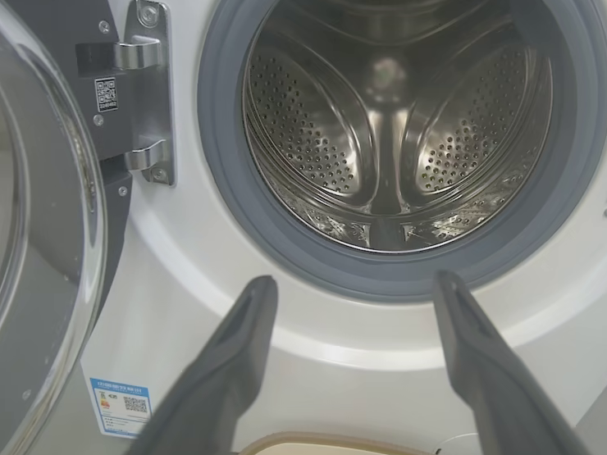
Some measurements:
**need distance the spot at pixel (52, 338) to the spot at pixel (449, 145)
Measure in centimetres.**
63.4 cm

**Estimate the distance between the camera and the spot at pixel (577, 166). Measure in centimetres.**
31.0 cm

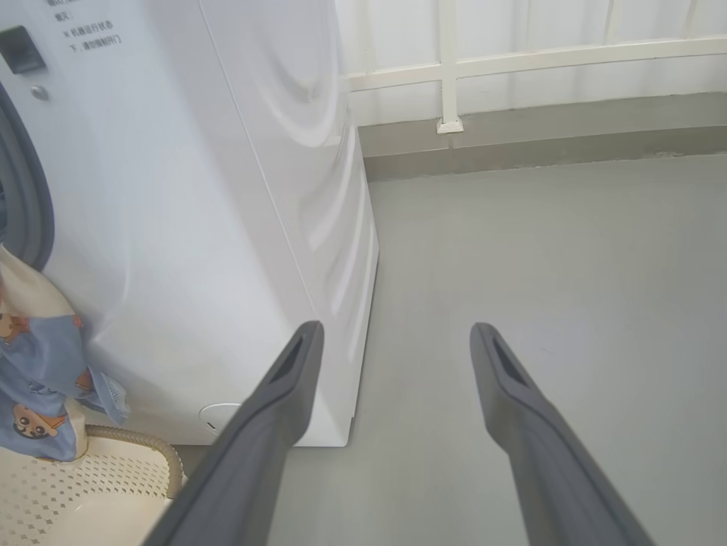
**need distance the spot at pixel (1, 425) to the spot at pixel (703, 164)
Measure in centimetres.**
133.4 cm

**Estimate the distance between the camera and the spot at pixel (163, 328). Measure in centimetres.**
33.1 cm

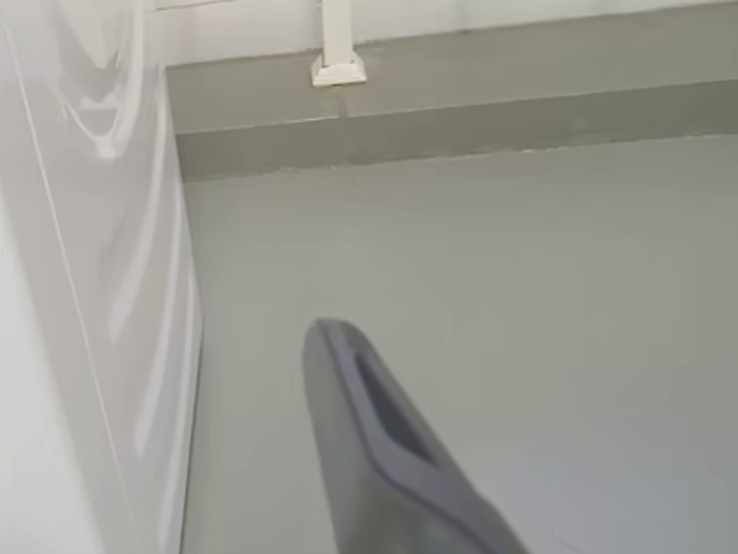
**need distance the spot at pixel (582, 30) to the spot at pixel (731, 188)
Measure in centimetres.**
35.2 cm

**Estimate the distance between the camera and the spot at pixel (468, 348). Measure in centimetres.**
85.8 cm

